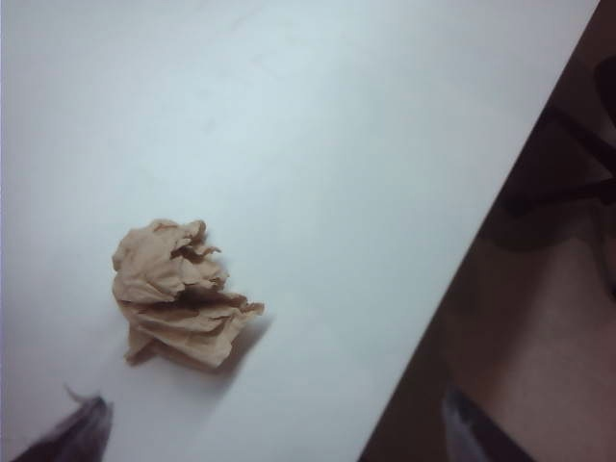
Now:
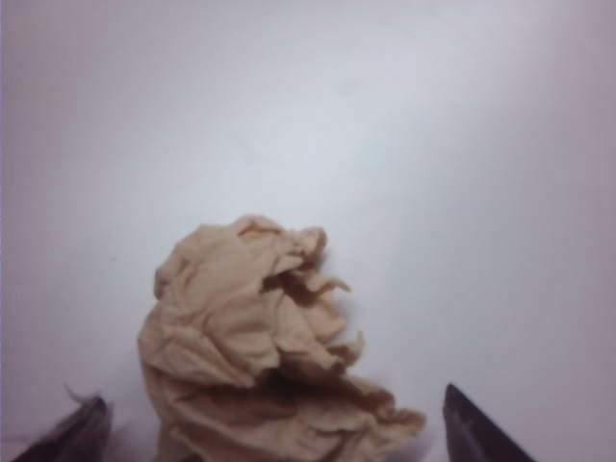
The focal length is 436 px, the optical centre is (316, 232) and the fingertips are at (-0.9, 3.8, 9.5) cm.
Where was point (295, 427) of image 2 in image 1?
[199, 318]
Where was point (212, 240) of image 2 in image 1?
[139, 236]
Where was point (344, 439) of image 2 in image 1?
[224, 320]
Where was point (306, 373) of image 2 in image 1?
[199, 292]
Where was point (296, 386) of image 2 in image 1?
[197, 302]
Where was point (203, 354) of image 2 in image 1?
[147, 290]
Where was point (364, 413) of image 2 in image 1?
[233, 307]
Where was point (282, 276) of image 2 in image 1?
[181, 249]
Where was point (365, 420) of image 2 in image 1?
[233, 310]
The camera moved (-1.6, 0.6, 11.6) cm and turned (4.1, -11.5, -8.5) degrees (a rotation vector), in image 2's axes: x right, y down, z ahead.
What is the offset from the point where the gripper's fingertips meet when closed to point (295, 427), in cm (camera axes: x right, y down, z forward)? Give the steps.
Match in image 1: (199, 318)
Lens distortion: small
Corrected for the turn = (199, 318) rotated by (-4.1, 11.5, 8.5) degrees = (274, 336)
Disparity in y = 336 − 427 = -91 px
Pixels from centre = 336 − 232 = 104 px
Depth = (focal length × move down − pixels from centre × move ahead) / disparity = (436 × 0.6 − 104 × 11.6) / (-91) = (261.6 − 1206.4) / (-91) = -944.8 / (-91) = 10.4 cm
Right of the camera = (x − centre x) × depth / focal length = (295 − 316) × 10.4 / 436 = -0.5 cm
Down from the camera = (y − centre y) × depth / focal length = (427 − 232) × 10.4 / 436 = 4.7 cm
Offset = (right, down, depth) − fingertips = (-0.5, 4.7, 10.4) − (-0.9, 3.8, 9.5) = (0.4, 0.9, 0.9) cm
If I closed now, would that point be between the fingertips? maybe
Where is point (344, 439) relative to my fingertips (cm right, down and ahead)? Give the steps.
Match in image 1: (224, 320)
Lens distortion: small
Corrected for the turn = (224, 320) rotated by (-4.1, 11.5, 8.5) degrees = (298, 342)
Disparity in y = 342 − 439 = -97 px
Pixels from centre = 342 − 232 = 110 px
Depth = (focal length × move down − pixels from centre × move ahead) / disparity = (436 × 0.6 − 110 × 11.6) / (-97) = (261.6 − 1276) / (-97) = -1014.4 / (-97) = 10.5 cm
Right of the camera = (x − centre x) × depth / focal length = (344 − 316) × 10.5 / 436 = 0.7 cm
Down from the camera = (y − centre y) × depth / focal length = (439 − 232) × 10.5 / 436 = 5.0 cm
Offset = (right, down, depth) − fingertips = (0.7, 5.0, 10.5) − (-0.9, 3.8, 9.5) = (1.6, 1.2, 1.0) cm
If I closed now, would that point be between the fingertips? maybe
